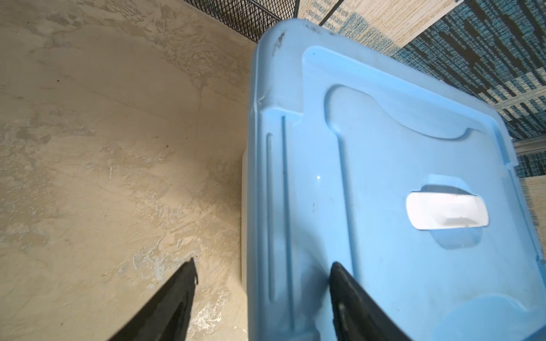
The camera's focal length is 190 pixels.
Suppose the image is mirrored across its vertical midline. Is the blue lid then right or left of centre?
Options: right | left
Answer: left
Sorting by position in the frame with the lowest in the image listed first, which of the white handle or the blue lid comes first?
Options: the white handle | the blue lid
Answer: the white handle
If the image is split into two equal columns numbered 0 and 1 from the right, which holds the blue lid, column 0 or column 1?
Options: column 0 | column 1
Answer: column 0
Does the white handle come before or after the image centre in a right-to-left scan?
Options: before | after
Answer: before
